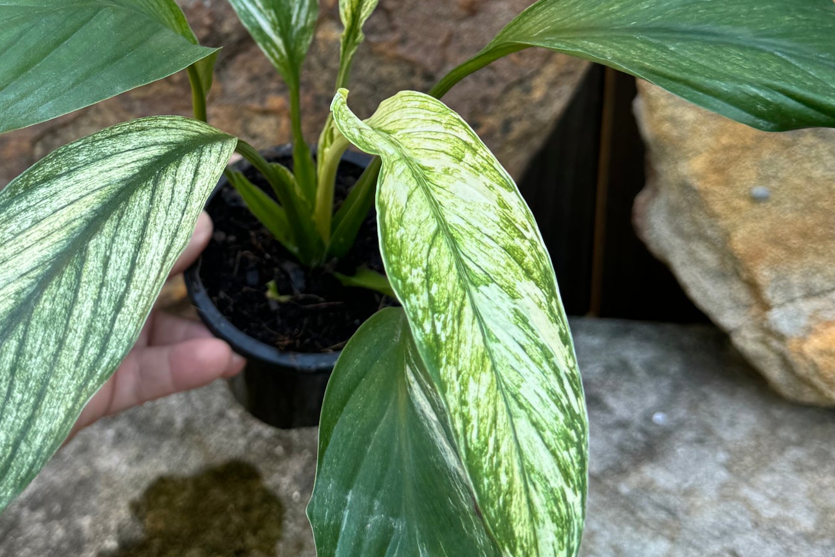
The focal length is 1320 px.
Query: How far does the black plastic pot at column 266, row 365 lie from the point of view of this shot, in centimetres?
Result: 59.4
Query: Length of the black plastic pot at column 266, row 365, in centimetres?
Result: 12.7
